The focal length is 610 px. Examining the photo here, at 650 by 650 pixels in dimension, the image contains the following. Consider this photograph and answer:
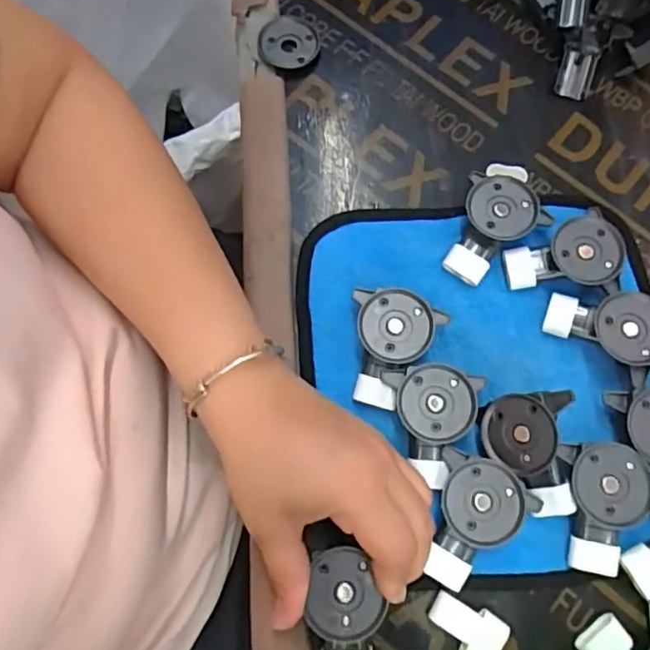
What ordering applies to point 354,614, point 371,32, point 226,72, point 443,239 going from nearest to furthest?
point 354,614
point 443,239
point 371,32
point 226,72

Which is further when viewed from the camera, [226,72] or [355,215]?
[226,72]

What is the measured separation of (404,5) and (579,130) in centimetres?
15.6

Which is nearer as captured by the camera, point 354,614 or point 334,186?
point 354,614

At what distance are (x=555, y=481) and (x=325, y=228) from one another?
196 mm

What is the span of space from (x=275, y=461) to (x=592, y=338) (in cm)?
20.1

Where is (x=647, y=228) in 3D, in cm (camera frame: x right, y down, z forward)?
(21.1, -6.3, 38.4)

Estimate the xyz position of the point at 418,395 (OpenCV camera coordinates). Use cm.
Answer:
(5.2, 3.9, 33.2)

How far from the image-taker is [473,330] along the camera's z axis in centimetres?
36.8

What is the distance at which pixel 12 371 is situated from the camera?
250mm

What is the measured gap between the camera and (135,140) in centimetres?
32.5

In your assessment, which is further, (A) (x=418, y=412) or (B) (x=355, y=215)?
(B) (x=355, y=215)

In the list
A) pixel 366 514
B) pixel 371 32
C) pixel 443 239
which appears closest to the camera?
pixel 366 514

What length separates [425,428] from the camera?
325mm

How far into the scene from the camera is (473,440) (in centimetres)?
34.4

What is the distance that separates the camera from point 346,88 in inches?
16.41

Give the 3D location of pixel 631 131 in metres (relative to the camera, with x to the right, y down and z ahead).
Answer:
(0.211, -0.134, 0.403)

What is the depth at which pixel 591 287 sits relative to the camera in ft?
1.16

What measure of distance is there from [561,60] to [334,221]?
0.20 meters

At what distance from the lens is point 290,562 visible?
0.29 m

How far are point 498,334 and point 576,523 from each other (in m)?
0.11

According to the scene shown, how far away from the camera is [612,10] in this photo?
0.40 meters

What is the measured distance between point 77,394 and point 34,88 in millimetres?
157
